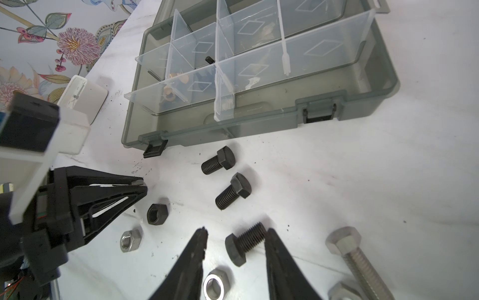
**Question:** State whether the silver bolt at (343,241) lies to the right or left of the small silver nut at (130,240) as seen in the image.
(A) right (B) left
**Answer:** (A)

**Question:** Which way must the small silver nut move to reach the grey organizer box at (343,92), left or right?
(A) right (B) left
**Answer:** (A)

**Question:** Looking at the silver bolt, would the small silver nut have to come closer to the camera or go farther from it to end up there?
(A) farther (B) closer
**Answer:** (B)

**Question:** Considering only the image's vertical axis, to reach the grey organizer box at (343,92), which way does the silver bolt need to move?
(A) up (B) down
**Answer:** (A)

